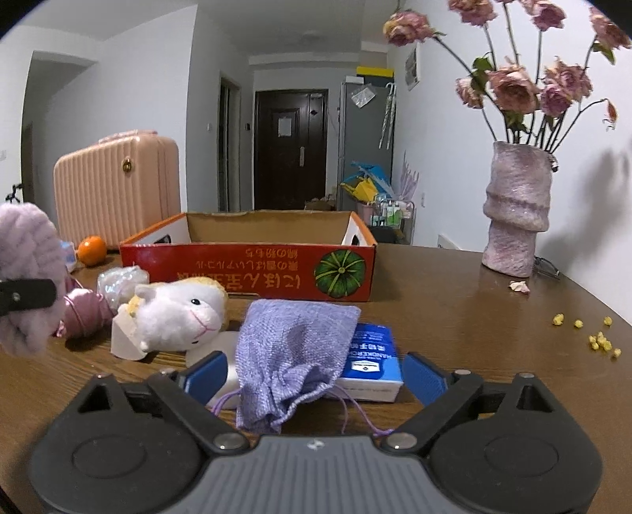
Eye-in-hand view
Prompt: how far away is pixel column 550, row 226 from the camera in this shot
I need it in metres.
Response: Looks like 0.542 metres.

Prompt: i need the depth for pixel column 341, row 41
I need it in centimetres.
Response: Depth: 291.1 centimetres.

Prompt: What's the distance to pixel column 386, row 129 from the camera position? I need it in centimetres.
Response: Pixel column 386, row 129 sits about 257.2 centimetres away.

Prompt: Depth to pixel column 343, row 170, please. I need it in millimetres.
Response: Maybe 2785 millimetres.

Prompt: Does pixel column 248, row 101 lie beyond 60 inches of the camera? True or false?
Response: true

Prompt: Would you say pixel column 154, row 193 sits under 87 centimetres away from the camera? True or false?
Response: true

